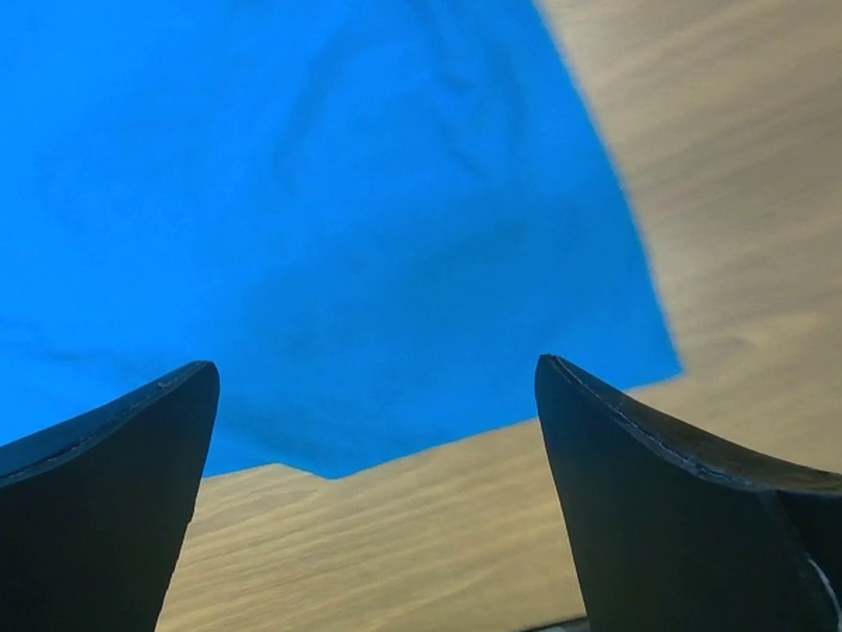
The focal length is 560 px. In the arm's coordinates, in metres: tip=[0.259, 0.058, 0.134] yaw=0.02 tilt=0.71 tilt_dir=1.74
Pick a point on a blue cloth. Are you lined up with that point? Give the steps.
Blue cloth: pixel (324, 176)
Going straight down, the gripper lands at: (413, 299)
Gap right in the image ~ -0.039 m
Gap up in the image ~ 0.056 m
Image right, in the arm's axes = (cos(yaw), sin(yaw)) = (cos(0.02), sin(0.02)) = (1.000, 0.020)
Image up, in the arm's axes = (-sin(yaw), cos(yaw)) = (-0.020, 1.000)
Move = gap right * image right + gap up * image up = -0.039 * (1.000, 0.020) + 0.056 * (-0.020, 1.000) = (-0.040, 0.055) m
Goal = tip + move = (0.259, 0.058) + (-0.040, 0.055) = (0.219, 0.113) m
Length of the move = sqrt((-0.040)**2 + 0.055**2) = 0.068 m
Lined up (within 0.02 m)? 0.068 >= 0.02, so no
